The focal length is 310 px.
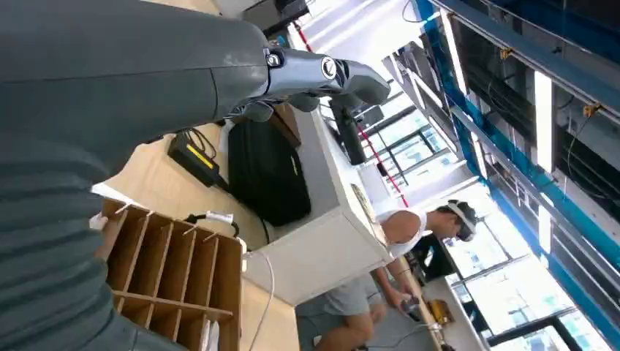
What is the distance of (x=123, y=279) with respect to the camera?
0.27 m

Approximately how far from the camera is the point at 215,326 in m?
0.29

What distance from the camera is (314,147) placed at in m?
0.81
